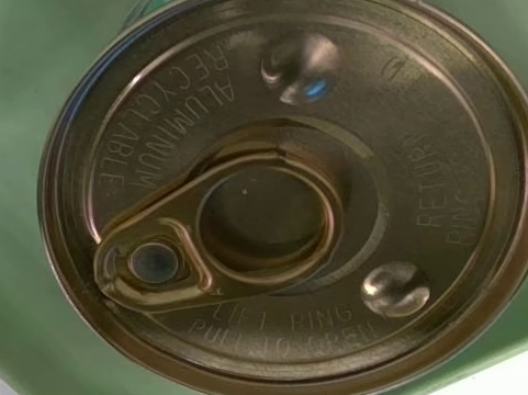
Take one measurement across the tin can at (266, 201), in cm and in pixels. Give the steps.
Real size: about 6.4 cm
Edge pixels: (108, 340), (467, 28)
Apparent size = sqrt((467 - 108)^2 + (340 - 28)^2) = 476 px
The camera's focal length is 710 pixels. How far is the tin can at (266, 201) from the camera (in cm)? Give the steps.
Distance = focal length * real size / apparent size = 710 * 6.4 / 476 = 9.5 cm
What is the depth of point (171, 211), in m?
0.093
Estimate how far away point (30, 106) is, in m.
0.123
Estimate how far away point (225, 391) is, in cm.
10.7
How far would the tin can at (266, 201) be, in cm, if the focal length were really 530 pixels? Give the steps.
Distance = focal length * real size / apparent size = 530 * 6.4 / 476 = 7.1 cm
